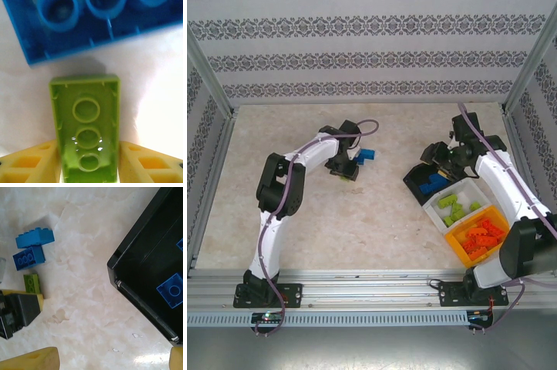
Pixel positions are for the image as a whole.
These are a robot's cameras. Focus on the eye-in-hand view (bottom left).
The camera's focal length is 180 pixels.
**Question:** Looking at the image, does the black bin at 141,244 sit to the right of the end effector?
**Answer:** yep

**Question:** Would the gripper still be short of the black bin at 141,244 after advancing 9 centimeters in the direction it points?
**Answer:** yep

